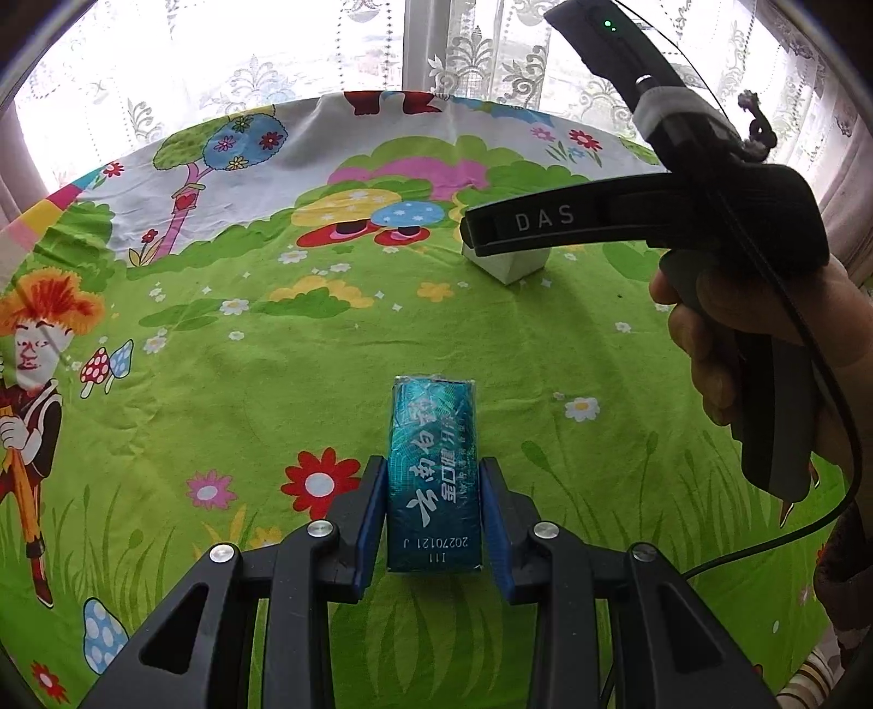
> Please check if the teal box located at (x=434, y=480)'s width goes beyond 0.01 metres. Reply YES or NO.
YES
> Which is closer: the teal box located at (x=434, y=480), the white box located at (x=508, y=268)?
The teal box
